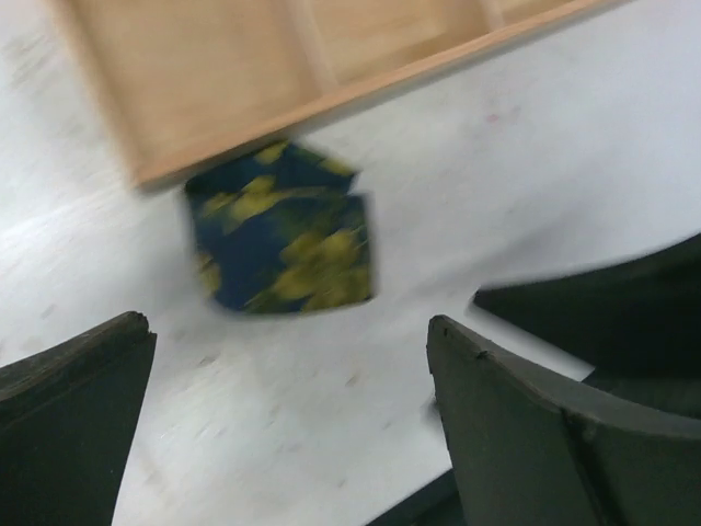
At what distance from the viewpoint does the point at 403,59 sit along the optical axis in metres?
0.31

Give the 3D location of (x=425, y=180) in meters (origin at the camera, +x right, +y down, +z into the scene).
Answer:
(0.049, -0.055, 0.326)

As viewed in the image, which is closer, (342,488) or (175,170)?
(175,170)

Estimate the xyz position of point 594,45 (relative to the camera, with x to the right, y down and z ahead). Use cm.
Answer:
(18.0, -16.2, 37.2)

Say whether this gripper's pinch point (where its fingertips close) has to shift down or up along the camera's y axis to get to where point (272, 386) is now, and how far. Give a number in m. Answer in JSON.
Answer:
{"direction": "down", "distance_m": 0.059}

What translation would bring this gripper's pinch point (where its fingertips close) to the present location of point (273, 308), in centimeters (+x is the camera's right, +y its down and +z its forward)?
(-1.6, 0.2, 7.0)

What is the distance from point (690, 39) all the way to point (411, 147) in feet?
0.88

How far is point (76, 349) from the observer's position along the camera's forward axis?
0.334 ft

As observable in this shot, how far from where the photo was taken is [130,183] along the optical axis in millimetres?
255

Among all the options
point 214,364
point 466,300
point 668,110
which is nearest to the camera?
point 214,364

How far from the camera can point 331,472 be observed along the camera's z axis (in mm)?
312

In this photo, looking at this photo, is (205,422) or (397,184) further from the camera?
(397,184)

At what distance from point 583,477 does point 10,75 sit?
29.5 cm

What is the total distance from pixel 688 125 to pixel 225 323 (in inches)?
15.80

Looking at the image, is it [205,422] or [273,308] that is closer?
[273,308]

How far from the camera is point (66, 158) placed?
243 mm

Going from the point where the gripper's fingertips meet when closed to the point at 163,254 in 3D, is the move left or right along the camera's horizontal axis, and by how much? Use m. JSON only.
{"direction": "left", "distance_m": 0.088}

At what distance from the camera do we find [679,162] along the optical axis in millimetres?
411

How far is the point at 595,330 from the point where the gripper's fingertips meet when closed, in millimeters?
143

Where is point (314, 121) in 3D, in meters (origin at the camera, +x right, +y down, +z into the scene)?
(-0.023, -0.088, 0.295)

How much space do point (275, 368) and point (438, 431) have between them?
13.0 centimetres

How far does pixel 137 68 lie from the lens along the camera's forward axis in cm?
25.1

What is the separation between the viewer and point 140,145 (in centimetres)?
25.3

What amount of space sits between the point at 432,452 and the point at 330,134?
229 millimetres

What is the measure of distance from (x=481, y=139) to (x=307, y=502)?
272 millimetres

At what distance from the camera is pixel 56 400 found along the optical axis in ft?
0.28

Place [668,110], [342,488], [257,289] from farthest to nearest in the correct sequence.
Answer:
[668,110]
[342,488]
[257,289]
